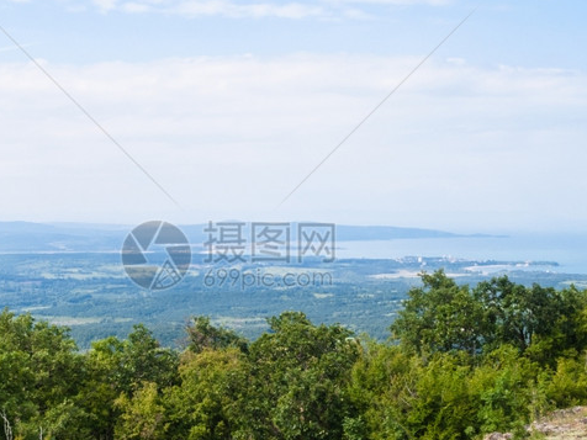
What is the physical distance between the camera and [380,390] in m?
30.0

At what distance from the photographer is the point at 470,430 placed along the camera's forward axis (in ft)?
81.4

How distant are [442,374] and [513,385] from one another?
3121 millimetres

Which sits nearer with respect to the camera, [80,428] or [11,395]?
[11,395]

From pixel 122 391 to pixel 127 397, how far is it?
1234mm

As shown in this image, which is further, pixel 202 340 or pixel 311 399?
pixel 202 340

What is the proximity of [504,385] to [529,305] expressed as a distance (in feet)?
52.3

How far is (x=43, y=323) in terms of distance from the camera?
33.6 metres

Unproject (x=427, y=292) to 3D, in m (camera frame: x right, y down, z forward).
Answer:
(7.76, 4.35, 41.27)

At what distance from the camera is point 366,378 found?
1212 inches

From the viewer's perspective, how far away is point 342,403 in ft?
98.4

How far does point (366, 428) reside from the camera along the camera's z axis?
28.5m

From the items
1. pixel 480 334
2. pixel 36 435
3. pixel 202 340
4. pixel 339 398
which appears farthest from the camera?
pixel 202 340

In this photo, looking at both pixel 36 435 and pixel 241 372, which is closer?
pixel 36 435

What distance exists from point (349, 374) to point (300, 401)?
12.0 feet

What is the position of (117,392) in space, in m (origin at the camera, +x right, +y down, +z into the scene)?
(-9.04, 8.92, 34.51)

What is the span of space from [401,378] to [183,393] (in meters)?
11.5

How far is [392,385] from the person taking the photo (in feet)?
94.8

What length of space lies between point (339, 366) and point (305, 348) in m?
2.94

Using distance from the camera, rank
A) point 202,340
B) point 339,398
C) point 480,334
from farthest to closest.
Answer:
1. point 202,340
2. point 480,334
3. point 339,398

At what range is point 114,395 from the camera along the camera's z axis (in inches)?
1341

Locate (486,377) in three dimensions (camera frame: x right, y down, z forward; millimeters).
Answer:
(7503, 6237, 27608)

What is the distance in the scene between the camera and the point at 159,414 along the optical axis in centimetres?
3188
